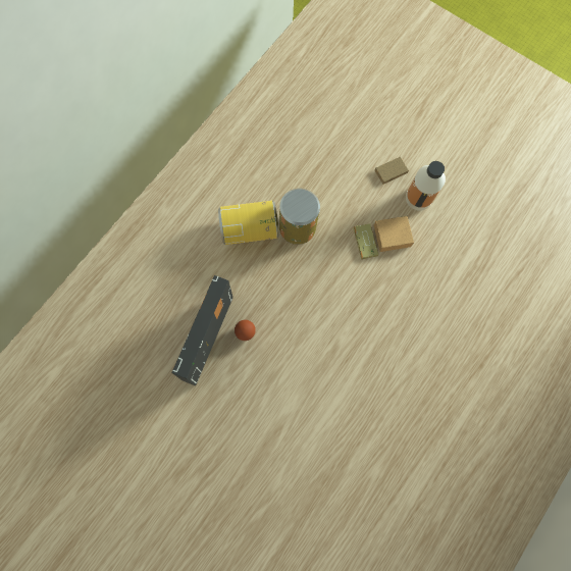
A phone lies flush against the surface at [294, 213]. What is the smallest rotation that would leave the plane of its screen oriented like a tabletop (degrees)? 0
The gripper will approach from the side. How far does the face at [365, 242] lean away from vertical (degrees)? 90
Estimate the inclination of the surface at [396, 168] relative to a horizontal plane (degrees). 1
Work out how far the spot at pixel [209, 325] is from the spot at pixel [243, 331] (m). 0.095
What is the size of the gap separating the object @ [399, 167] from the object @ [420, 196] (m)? 0.031
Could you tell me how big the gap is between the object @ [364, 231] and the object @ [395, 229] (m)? 0.006
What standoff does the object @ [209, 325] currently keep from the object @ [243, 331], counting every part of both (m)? 0.028
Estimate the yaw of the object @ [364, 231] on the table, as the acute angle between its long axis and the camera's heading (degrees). 17
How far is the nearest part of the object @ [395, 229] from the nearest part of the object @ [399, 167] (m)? 0.085
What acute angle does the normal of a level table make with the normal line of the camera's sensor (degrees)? 16
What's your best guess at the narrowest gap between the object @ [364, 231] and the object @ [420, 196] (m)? 0.093
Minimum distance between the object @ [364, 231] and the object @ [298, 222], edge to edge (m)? 0.075
